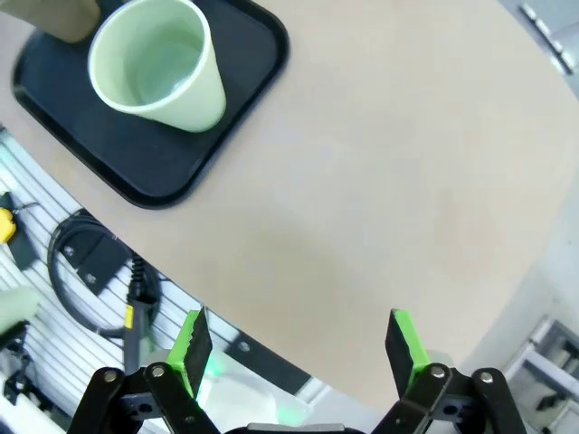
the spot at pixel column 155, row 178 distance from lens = 34.4 cm
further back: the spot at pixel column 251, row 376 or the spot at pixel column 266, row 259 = the spot at pixel column 251, row 376
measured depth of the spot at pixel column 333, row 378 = 38.8 cm
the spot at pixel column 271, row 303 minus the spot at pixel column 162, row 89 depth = 6.9 cm
